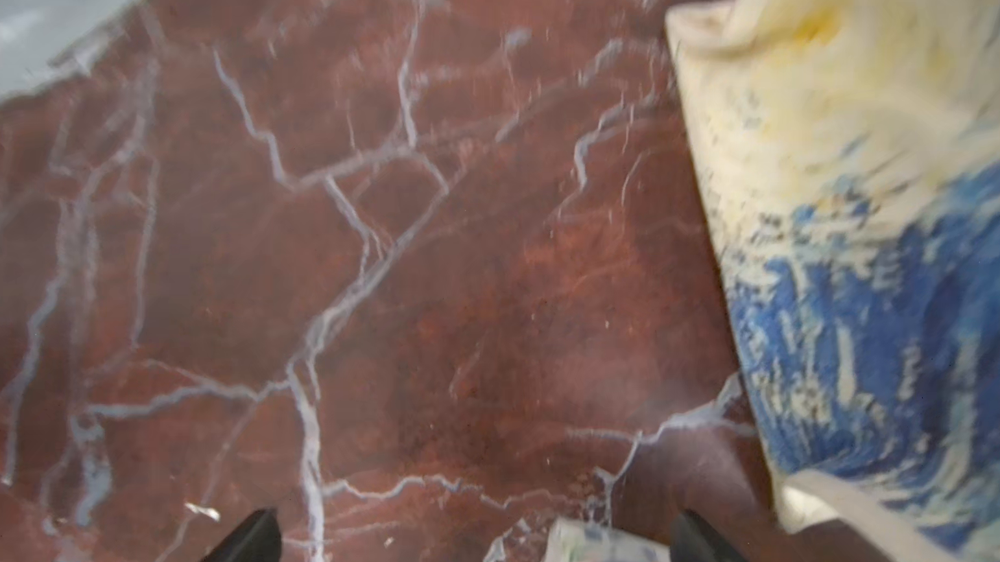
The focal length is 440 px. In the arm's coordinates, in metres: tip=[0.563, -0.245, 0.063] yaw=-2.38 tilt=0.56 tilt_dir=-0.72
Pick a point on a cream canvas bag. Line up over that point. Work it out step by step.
Cream canvas bag: at (902, 238)
Spot straight below the gripper: (486, 468)
Error right in the picture ≈ 0.096 m
Error up in the picture ≈ 0.060 m
Picture right, in the arm's axes = (cos(yaw), sin(yaw)) = (cos(-2.38), sin(-2.38)) = (-0.724, -0.690)
Picture up, in the arm's axes = (-sin(yaw), cos(yaw)) = (0.690, -0.724)
Move = error right × picture right + error up × picture up = 0.096 × (-0.724, -0.690) + 0.060 × (0.690, -0.724) = (-0.028, -0.110) m
Target = tip + move = (0.563, -0.245) + (-0.028, -0.110) = (0.535, -0.355) m
Distance to move = √((-0.028)² + (-0.110)²) = 0.114 m
Lined up before the move (within 0.02 m)? 0.114 ≥ 0.02, so no
